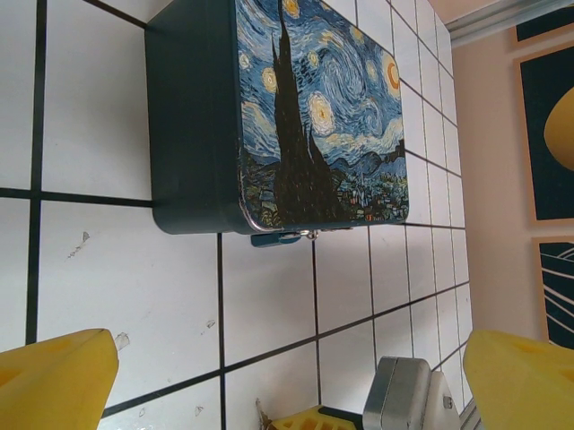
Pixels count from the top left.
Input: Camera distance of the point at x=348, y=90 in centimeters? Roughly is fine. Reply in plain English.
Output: The range from the camera to the point at x=348, y=90 is 21 cm.
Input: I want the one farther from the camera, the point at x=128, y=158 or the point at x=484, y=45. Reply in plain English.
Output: Out of the point at x=128, y=158 and the point at x=484, y=45, the one further from the camera is the point at x=484, y=45.
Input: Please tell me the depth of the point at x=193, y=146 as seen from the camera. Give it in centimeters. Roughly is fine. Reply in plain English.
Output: The range from the camera to the point at x=193, y=146 is 16 cm.
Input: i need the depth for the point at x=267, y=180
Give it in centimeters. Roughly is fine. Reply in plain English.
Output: The point at x=267, y=180 lies at roughly 15 cm from the camera.
